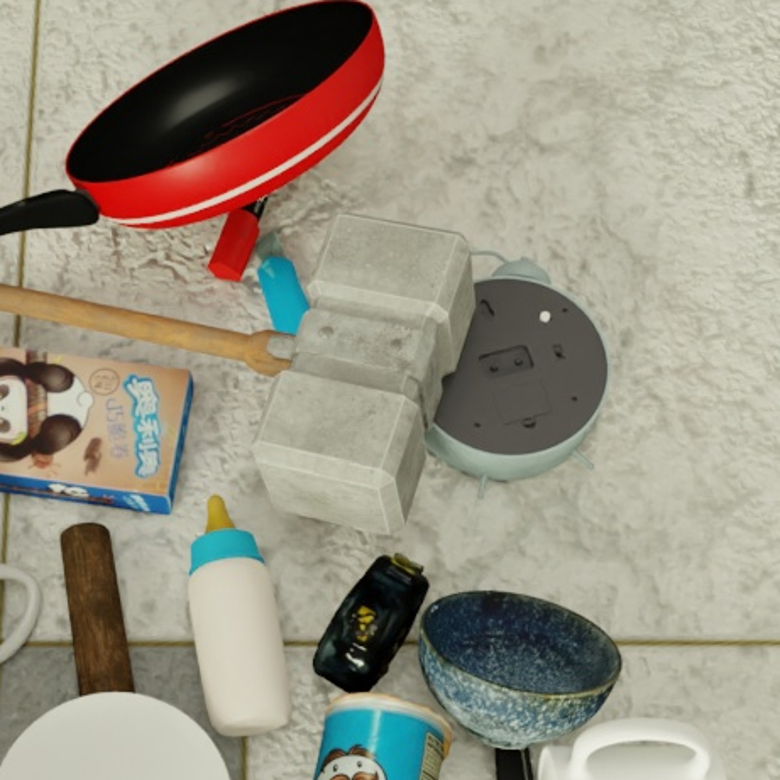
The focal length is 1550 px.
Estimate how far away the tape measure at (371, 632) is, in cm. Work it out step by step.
Endpoints: (410, 560), (335, 686)
Physical size ≈ 8.4 cm
Size in the image = √((410 - 335)² + (686 - 560)²) = 147 px
Depth = focal length × physical size / size in the image = 1550 × 8.4 / 147 = 88.6 cm
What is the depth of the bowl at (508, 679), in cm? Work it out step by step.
Endpoints: (420, 664), (621, 664)
Physical size ≈ 11.4 cm
Size in the image = 621 - 420 = 201 px
Depth = focal length × physical size / size in the image = 1550 × 11.4 / 201 = 87.9 cm
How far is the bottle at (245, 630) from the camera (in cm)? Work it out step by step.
Endpoints: (216, 495), (251, 735)
Physical size ≈ 14.2 cm
Size in the image = √((251 - 216)² + (735 - 495)²) = 243 px
Depth = focal length × physical size / size in the image = 1550 × 14.2 / 243 = 90.6 cm
